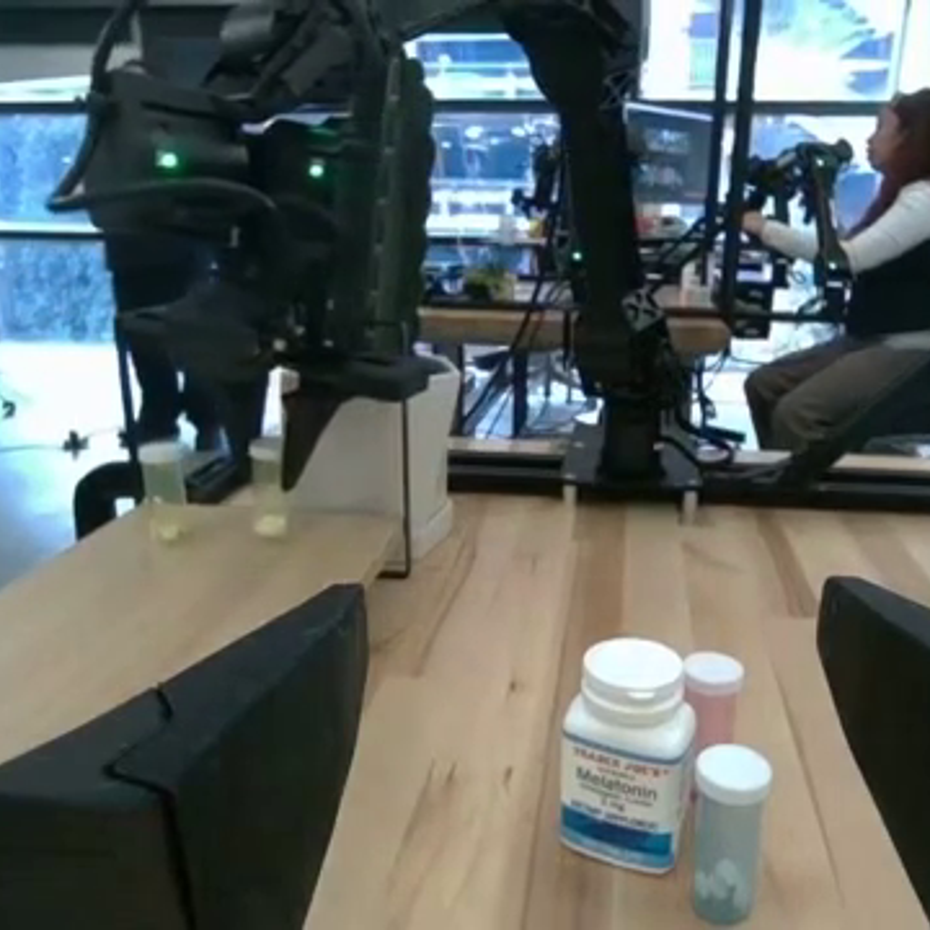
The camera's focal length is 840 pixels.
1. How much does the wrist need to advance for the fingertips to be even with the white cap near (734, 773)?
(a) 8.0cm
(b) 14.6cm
b
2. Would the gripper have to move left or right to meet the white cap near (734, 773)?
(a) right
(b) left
a
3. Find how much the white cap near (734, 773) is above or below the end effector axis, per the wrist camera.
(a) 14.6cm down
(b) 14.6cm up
a
